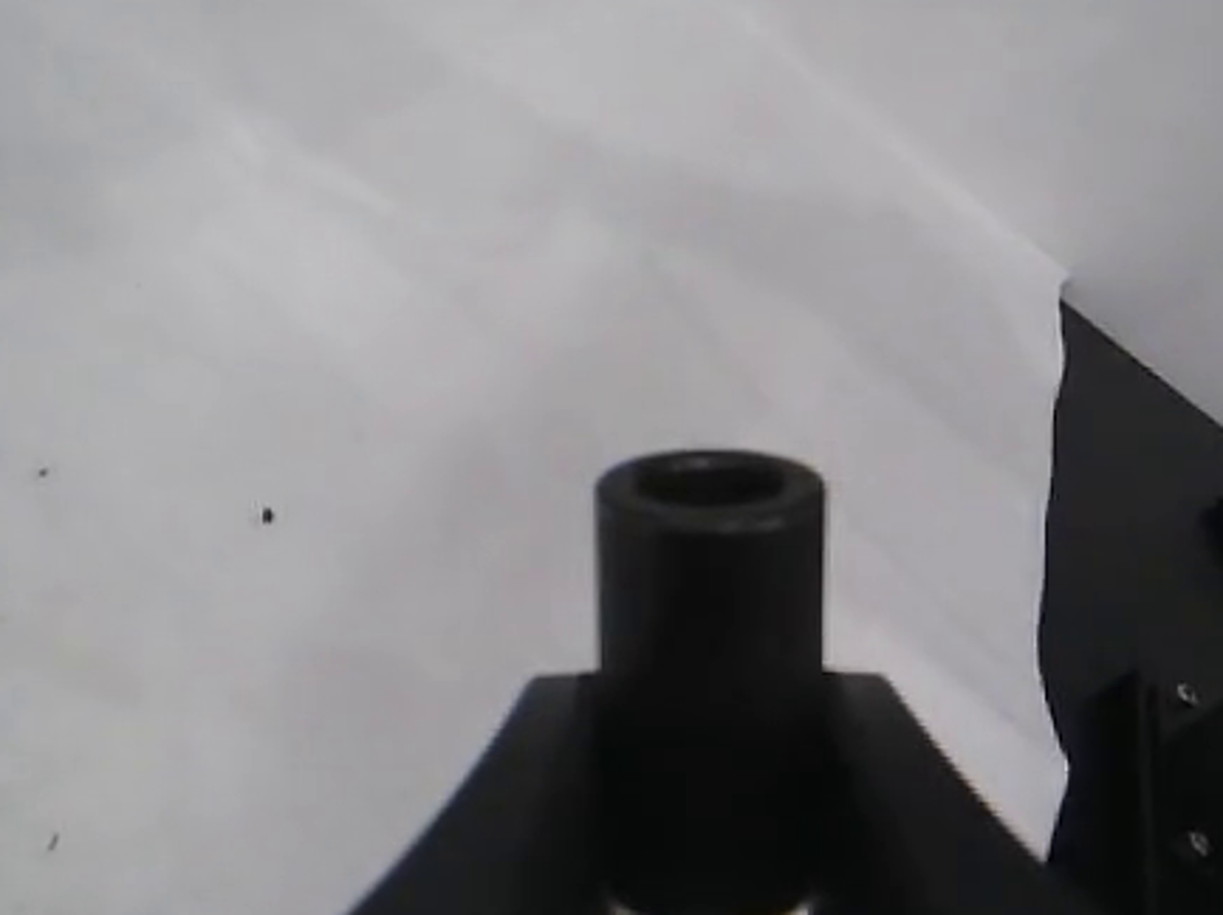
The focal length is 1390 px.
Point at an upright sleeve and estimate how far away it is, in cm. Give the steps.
Position in the image: (713, 707)
Edges: (597, 691), (826, 691)
Apparent size = 826 - 597 = 229 px
Real size ≈ 1.8 cm
Depth = focal length * real size / apparent size = 1390 * 1.8 / 229 = 10.9 cm
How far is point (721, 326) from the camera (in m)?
0.49
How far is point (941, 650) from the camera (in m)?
0.44
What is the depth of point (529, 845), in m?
0.09
